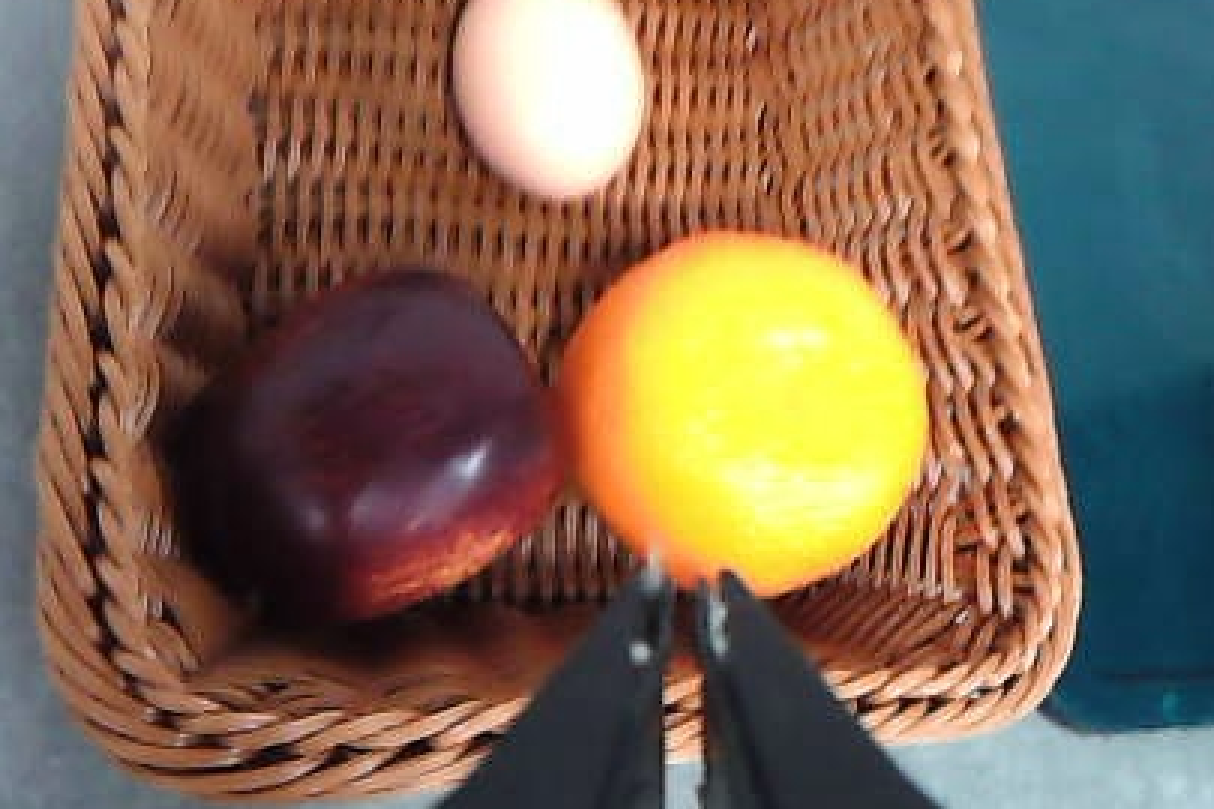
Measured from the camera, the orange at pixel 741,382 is 10 in away.
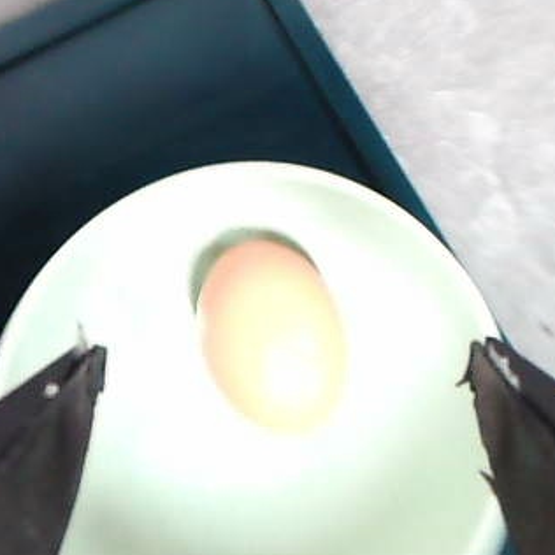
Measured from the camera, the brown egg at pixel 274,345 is 10 in away.
